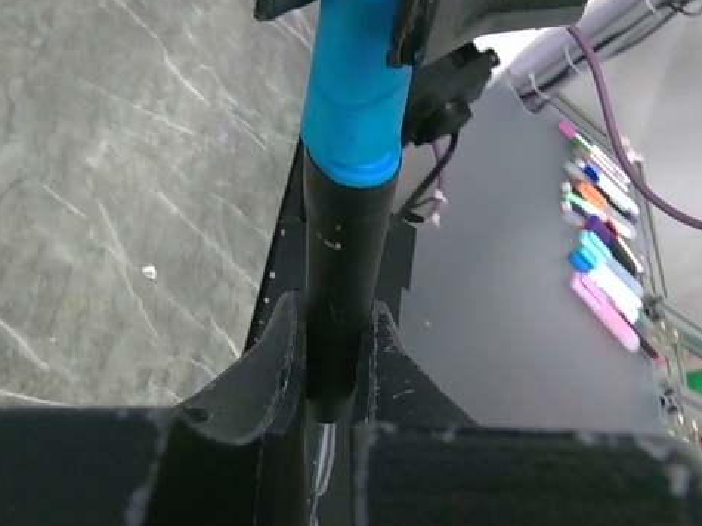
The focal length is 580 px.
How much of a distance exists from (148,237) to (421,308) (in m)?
0.228

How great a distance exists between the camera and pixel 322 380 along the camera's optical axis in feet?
0.423

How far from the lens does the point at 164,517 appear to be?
0.130 feet

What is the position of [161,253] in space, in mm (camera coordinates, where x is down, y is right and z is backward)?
(-6, -121, -372)

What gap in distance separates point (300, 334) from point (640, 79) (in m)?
0.927

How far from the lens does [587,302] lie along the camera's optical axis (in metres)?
0.646

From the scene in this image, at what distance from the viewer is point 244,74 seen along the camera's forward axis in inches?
18.78

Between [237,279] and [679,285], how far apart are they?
127.3 cm

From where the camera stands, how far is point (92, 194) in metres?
0.360

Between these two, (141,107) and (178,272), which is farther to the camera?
(141,107)

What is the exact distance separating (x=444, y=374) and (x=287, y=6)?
16.73 inches

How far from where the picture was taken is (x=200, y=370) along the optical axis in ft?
1.177

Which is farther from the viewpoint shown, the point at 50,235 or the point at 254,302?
the point at 254,302

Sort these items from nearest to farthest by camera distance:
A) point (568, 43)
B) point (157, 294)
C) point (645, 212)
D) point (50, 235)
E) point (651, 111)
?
1. point (50, 235)
2. point (157, 294)
3. point (568, 43)
4. point (645, 212)
5. point (651, 111)

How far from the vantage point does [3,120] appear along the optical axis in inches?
13.61

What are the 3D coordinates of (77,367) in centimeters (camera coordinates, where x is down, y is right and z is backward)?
(5.6, -14.8, -31.9)

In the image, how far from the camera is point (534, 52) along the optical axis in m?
0.728

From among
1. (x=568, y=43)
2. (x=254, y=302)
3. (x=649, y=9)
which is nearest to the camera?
(x=254, y=302)

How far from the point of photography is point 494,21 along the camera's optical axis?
0.095 meters

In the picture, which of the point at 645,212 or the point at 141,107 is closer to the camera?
the point at 141,107

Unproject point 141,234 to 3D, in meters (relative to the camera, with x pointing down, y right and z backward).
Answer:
(-0.018, -0.133, -0.370)

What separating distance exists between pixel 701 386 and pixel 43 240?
2.527 feet

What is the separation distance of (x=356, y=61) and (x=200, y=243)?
329 mm
